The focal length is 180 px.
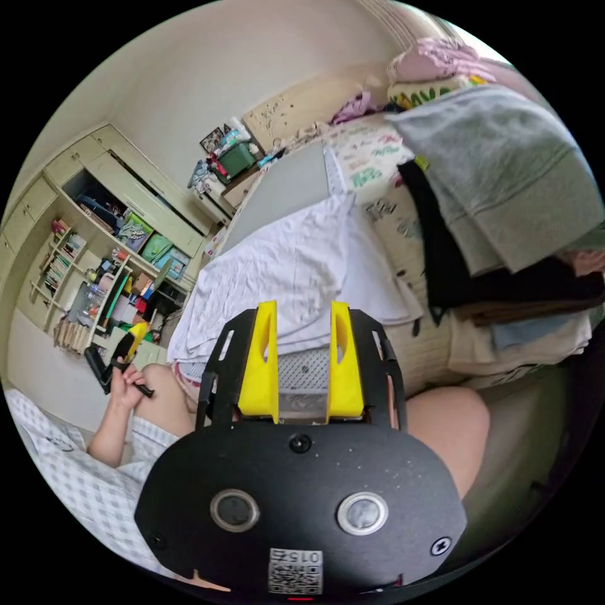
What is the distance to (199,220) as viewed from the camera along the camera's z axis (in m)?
2.222

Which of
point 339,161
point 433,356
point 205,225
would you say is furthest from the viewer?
point 205,225

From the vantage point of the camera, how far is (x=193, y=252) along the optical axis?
2.144 meters

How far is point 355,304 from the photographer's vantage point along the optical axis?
0.236m

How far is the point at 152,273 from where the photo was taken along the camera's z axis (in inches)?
63.02

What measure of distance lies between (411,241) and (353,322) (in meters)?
0.236

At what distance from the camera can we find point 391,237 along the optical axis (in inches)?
10.54

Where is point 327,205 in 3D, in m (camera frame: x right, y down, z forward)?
(0.060, -0.225, 0.360)

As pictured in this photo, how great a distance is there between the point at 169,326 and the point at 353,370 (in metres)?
2.512

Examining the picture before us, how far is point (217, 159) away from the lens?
140.5 centimetres

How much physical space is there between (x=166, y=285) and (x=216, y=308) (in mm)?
1865

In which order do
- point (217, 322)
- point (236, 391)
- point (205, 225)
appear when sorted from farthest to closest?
point (205, 225) → point (217, 322) → point (236, 391)

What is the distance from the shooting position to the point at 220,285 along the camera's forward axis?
17.03 inches

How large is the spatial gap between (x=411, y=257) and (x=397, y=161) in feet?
1.234

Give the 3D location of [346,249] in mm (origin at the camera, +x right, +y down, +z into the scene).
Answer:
(80, -95, 290)

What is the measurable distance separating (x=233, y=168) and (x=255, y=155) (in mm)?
279

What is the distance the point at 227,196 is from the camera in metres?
1.615

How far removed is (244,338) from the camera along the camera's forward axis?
0.086 metres

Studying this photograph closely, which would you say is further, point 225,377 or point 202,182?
point 202,182

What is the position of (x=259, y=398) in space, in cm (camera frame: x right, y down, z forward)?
(-1.6, 3.6, 6.2)

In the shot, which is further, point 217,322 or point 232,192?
point 232,192

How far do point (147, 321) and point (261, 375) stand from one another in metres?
2.563

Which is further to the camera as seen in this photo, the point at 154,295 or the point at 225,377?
the point at 154,295
